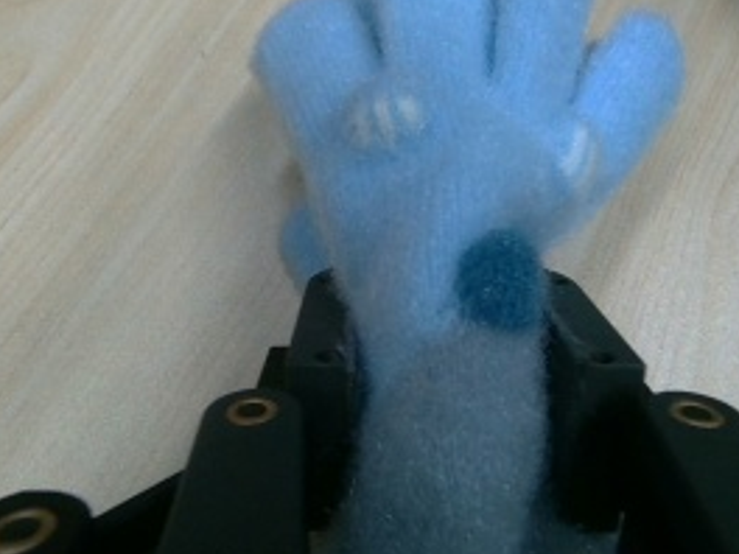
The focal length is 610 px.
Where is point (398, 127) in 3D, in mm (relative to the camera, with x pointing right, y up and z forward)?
(4, 22, 88)

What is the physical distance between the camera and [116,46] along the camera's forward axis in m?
0.136

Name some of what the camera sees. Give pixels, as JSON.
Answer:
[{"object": "fuzzy light-blue glove", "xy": [477, 152]}]

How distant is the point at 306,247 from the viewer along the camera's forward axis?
4.19 inches

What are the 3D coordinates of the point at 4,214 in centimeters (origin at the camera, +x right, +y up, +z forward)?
(-7.3, 1.3, 12.2)

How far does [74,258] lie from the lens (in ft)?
0.390

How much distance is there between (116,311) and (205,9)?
2.87 inches

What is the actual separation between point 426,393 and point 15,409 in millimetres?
78

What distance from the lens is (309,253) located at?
10.7 centimetres

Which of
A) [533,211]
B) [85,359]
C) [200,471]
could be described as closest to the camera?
[200,471]

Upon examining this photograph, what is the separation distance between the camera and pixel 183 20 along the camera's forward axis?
0.138 metres

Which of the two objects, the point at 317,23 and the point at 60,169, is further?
the point at 60,169

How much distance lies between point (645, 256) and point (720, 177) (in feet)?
0.087

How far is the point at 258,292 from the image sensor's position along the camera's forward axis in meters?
0.117

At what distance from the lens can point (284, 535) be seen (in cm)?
5.4

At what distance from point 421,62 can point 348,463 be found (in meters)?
0.058

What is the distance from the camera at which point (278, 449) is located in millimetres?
65

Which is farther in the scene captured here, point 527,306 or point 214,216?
point 214,216
